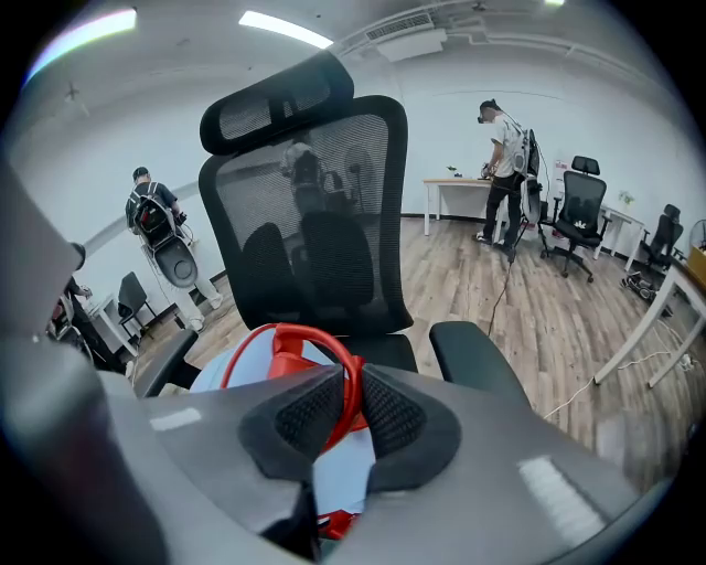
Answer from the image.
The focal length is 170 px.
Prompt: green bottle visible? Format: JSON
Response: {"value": false}

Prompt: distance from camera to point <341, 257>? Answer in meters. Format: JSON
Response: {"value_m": 0.34}

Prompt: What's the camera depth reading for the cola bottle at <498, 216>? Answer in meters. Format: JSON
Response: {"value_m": null}

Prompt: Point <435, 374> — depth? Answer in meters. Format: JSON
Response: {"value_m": 0.74}

